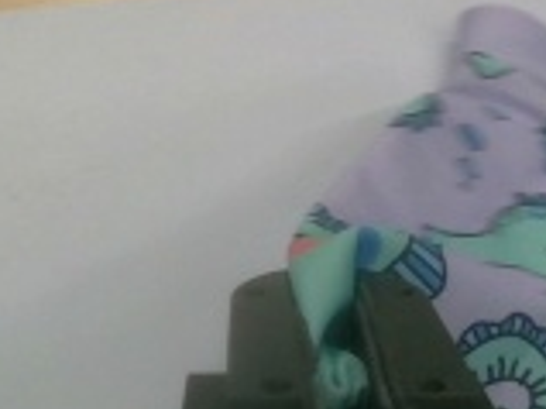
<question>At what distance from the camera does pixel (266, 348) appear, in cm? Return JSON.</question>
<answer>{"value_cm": 8.9}</answer>
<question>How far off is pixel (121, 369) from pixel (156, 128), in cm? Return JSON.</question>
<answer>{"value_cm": 7.4}</answer>
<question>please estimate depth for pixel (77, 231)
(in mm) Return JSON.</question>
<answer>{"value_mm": 183}</answer>
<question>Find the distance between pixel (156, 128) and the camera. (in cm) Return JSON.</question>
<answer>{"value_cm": 20.9}</answer>
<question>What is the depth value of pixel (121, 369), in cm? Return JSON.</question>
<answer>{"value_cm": 16.1}</answer>
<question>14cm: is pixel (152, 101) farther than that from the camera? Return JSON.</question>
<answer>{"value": true}</answer>
